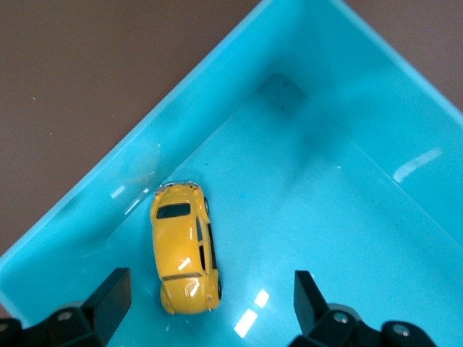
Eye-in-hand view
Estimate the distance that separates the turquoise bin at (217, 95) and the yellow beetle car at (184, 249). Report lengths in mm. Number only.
112

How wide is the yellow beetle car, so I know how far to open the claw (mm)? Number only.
48

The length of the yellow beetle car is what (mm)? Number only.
103

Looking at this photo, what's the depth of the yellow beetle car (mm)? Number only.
204

